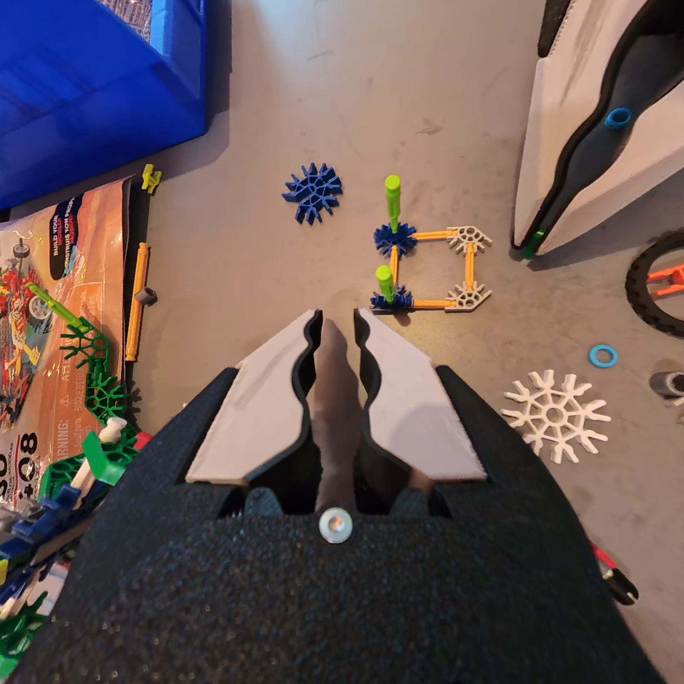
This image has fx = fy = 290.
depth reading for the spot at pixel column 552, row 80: 10cm
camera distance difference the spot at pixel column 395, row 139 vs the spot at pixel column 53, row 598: 5cm
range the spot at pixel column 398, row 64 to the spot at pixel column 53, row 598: 32cm
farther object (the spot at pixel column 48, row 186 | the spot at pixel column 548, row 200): The spot at pixel column 48, row 186
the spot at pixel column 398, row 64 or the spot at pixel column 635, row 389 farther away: The spot at pixel column 398, row 64
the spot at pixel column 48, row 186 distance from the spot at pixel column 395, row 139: 30cm
